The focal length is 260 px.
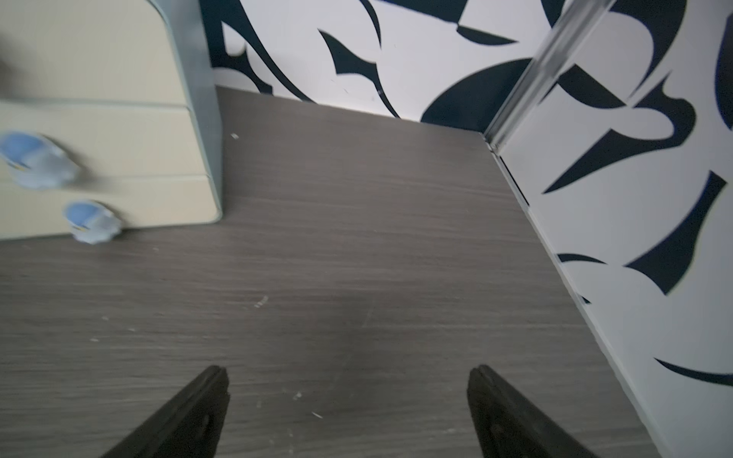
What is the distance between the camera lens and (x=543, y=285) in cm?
29.1

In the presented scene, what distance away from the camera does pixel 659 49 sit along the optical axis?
0.31 m

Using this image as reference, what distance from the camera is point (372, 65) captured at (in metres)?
0.40

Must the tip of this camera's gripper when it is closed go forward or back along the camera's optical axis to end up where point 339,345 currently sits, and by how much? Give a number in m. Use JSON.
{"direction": "forward", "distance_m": 0.110}

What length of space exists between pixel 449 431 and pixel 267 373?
13.8 cm

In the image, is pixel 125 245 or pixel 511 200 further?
pixel 511 200

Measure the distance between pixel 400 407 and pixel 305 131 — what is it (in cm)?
32.1

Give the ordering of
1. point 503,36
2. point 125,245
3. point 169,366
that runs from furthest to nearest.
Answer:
1. point 503,36
2. point 125,245
3. point 169,366

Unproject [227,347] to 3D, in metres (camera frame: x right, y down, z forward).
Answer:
(-0.093, 0.080, 0.188)

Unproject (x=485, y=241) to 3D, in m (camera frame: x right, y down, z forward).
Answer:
(0.161, 0.012, 0.313)

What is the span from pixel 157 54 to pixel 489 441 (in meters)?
0.22

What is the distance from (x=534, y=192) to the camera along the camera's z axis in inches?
17.70

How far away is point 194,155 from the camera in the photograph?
0.623 feet

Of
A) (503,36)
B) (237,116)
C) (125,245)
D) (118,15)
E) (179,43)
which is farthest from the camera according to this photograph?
(503,36)

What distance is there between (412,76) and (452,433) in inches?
17.28

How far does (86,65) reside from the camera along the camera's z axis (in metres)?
0.13

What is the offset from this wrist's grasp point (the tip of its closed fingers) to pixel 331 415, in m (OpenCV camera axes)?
(-0.016, 0.068, 0.083)

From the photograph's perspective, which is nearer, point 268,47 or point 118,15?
point 118,15

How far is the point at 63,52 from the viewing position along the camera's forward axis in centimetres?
12.8

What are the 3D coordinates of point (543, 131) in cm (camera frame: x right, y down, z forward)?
(32.5, -16.0, 44.0)

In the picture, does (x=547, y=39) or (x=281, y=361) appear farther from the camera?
(x=547, y=39)

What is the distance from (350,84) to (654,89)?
392 mm

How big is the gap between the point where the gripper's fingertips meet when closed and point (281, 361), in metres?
0.12

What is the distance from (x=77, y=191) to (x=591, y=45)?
0.62m

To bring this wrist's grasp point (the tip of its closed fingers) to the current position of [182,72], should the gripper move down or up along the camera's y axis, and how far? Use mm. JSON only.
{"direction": "up", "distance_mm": 137}

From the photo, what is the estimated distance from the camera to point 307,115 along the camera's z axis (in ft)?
1.26

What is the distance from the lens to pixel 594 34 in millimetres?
374
